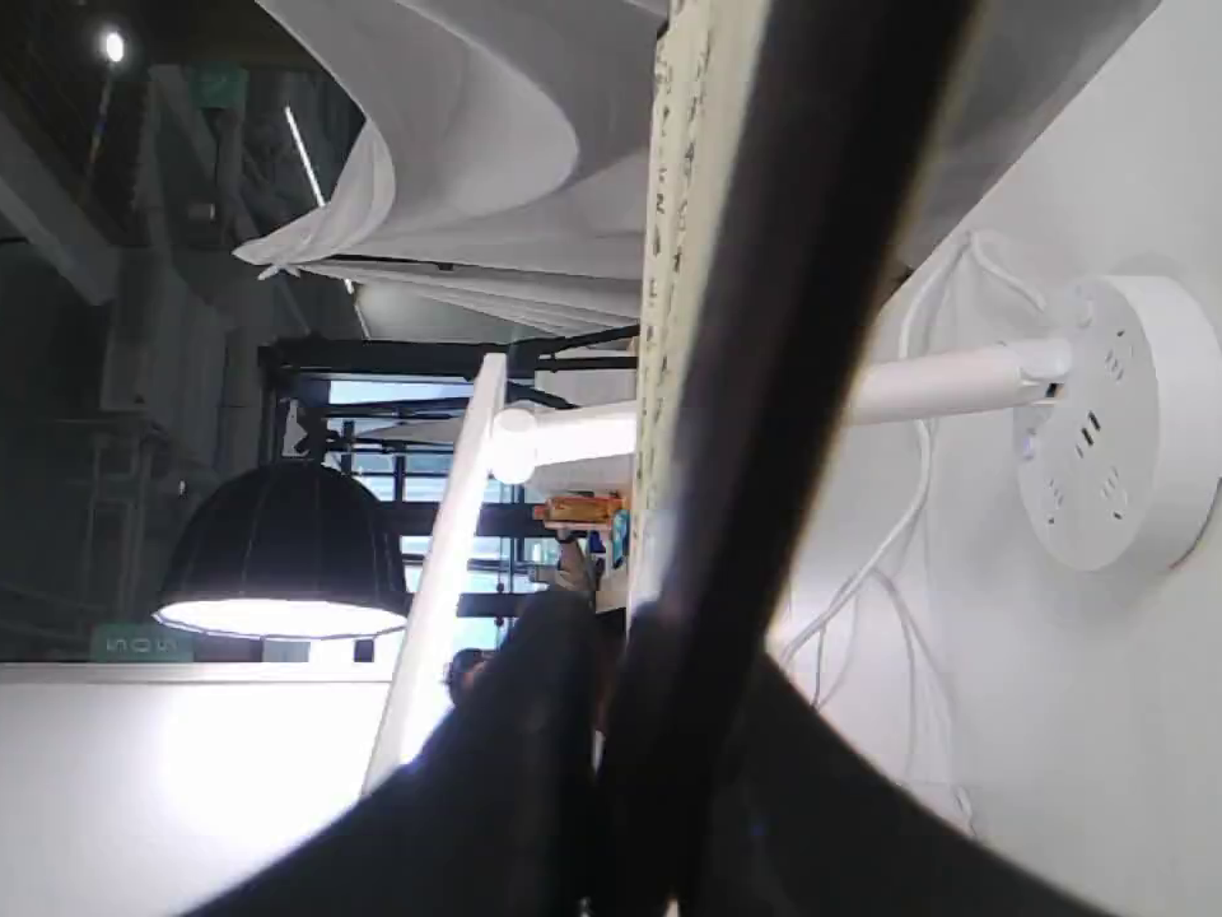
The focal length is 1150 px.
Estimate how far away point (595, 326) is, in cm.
309.0
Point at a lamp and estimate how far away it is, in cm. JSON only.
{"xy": [285, 564], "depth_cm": 363.7}
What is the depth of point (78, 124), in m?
5.20
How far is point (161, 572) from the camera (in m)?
5.42
